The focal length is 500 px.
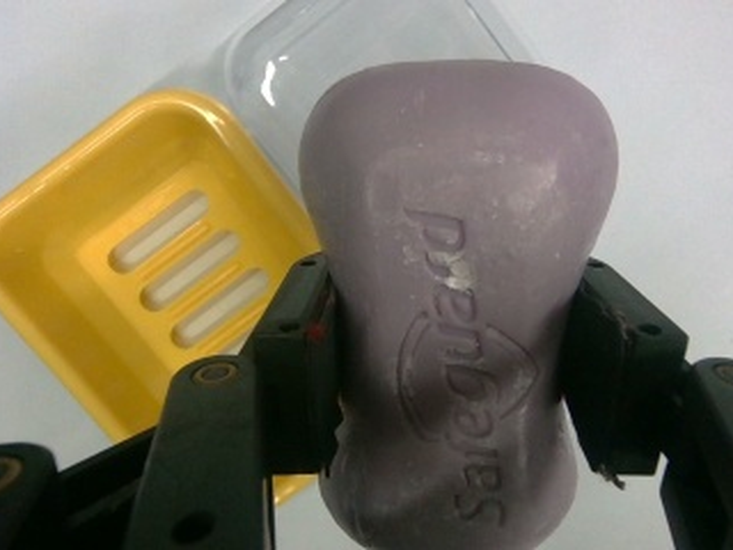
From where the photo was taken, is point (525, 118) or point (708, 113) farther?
point (708, 113)

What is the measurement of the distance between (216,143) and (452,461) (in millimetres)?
125

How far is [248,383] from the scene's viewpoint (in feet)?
0.230

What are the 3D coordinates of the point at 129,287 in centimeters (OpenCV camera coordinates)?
(-8.5, 0.5, 18.4)

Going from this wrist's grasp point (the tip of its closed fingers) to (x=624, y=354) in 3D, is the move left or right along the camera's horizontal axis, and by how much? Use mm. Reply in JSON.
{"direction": "right", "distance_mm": 20}

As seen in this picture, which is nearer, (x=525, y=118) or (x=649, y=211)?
(x=525, y=118)

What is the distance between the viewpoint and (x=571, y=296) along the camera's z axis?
3.31 inches

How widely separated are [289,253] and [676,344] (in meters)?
0.136

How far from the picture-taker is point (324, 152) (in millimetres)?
80

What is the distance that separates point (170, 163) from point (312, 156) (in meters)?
0.114

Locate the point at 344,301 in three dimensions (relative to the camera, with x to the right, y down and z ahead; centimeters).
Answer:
(-0.4, 0.5, 8.6)

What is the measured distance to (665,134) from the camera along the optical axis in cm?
19.0

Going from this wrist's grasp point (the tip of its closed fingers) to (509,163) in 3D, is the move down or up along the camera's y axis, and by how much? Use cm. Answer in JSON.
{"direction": "up", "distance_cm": 2.4}

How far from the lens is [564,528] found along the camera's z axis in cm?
20.6

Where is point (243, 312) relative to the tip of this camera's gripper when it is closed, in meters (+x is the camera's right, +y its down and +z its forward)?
(-0.062, 0.006, 0.074)

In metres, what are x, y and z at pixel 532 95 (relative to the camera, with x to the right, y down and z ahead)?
(0.026, -0.028, 0.075)

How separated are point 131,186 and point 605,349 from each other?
0.162 m

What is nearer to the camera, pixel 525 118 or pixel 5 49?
pixel 525 118

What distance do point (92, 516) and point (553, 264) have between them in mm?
72

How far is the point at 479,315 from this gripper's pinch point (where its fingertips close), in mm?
35

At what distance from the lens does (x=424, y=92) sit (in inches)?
3.00

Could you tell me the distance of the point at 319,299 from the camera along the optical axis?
0.281ft

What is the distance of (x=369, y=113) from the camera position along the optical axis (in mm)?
77

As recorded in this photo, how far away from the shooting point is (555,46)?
0.186 metres

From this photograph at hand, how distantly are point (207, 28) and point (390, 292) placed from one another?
6.00 inches
